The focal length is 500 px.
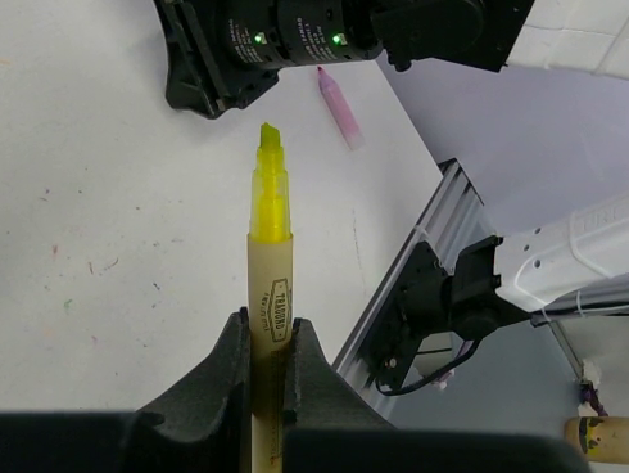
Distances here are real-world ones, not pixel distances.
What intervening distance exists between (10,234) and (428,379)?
44.6 centimetres

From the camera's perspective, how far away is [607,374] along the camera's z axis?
100.0 centimetres

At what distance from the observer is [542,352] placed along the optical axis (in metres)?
0.851

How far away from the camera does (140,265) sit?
38.3cm

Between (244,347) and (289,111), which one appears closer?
(244,347)

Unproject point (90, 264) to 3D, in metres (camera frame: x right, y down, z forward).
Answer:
(-0.162, 0.020, 0.356)

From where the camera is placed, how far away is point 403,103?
768 mm

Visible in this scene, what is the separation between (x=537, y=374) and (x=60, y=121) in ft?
2.559

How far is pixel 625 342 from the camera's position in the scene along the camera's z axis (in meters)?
0.947

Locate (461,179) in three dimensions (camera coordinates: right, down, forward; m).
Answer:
(0.225, -0.087, 0.786)

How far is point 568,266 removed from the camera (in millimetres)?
428

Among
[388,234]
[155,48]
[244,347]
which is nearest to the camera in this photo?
[244,347]

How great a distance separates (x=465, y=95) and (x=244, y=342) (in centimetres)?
67.7

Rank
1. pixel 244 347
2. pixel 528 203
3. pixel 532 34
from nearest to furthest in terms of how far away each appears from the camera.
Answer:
pixel 244 347
pixel 532 34
pixel 528 203

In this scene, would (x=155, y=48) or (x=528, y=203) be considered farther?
(x=528, y=203)

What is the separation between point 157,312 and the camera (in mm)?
384

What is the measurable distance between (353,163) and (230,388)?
0.529m

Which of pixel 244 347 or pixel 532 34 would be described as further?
pixel 532 34

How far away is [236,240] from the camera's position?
45.5cm

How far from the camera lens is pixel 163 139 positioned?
0.427 m

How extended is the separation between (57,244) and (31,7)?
0.181m

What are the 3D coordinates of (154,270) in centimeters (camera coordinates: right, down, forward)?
(-12.6, 2.7, 39.1)

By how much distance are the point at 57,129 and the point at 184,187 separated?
107 millimetres
